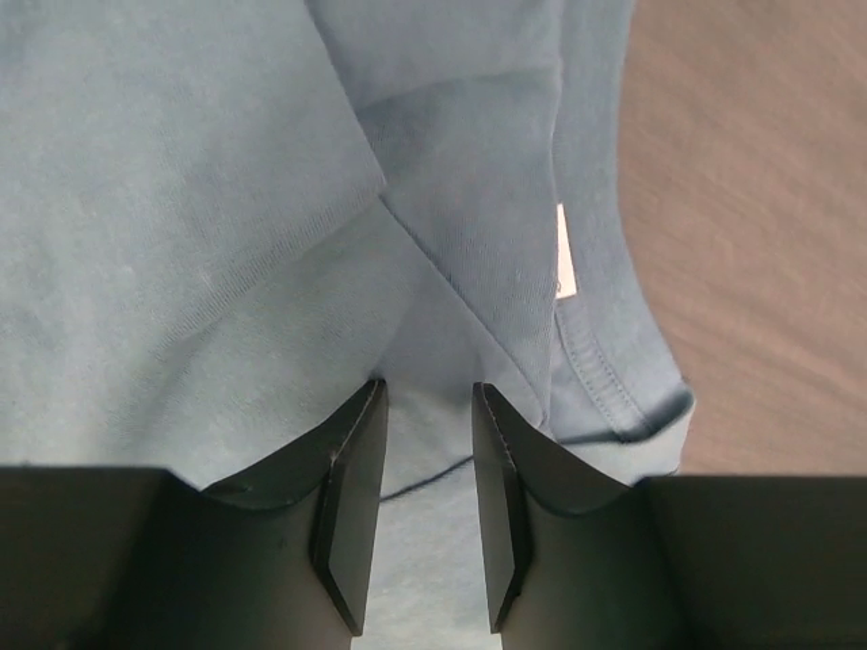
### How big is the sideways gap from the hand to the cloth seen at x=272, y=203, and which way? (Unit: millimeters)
34mm left, approximately.

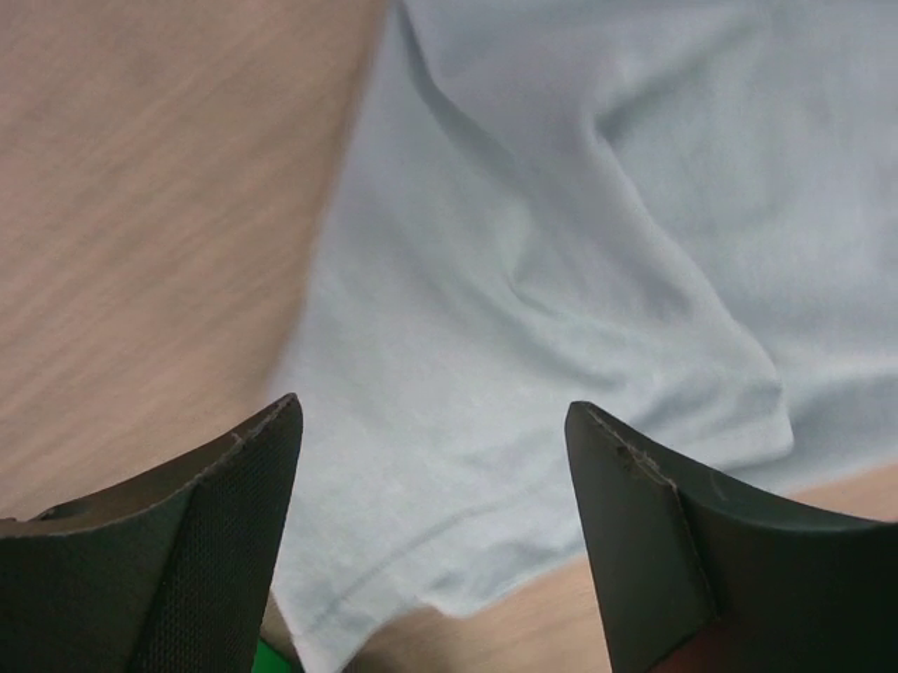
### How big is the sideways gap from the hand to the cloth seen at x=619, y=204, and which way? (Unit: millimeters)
69mm right, approximately.

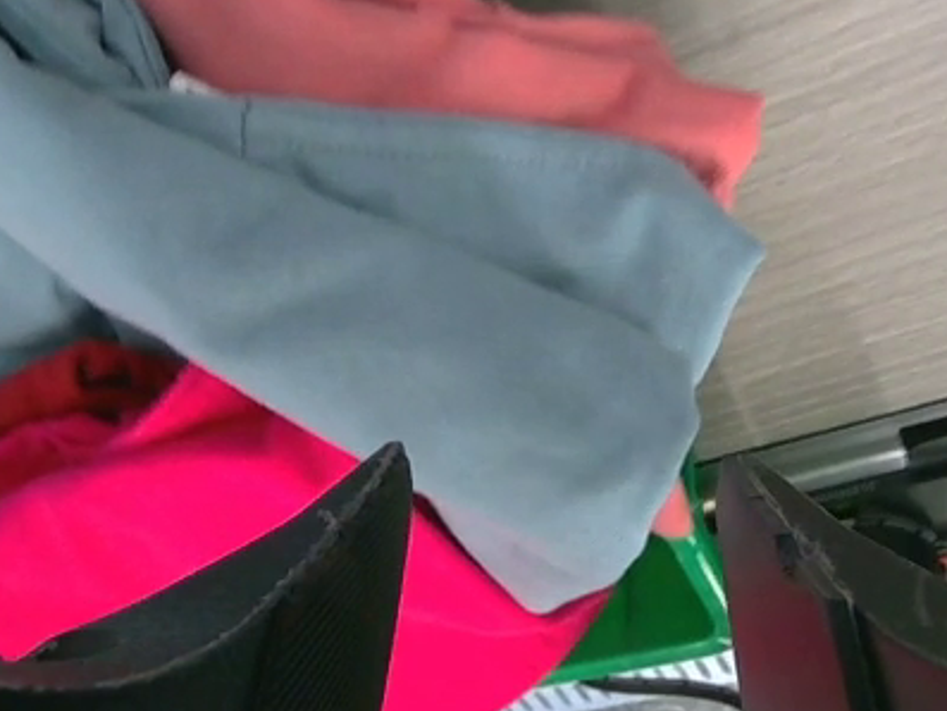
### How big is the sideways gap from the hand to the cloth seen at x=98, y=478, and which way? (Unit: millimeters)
126mm left, approximately.

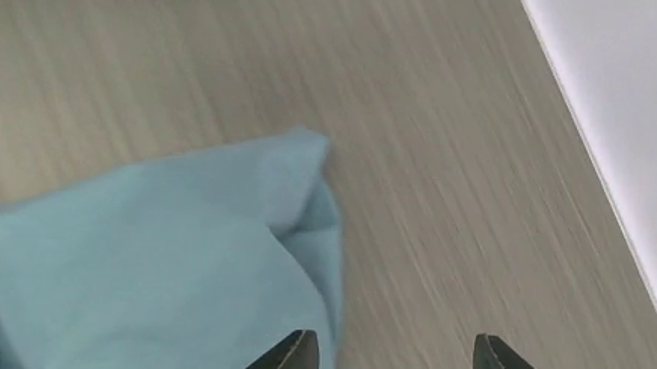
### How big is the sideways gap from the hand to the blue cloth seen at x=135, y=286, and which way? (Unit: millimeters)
178mm left, approximately.

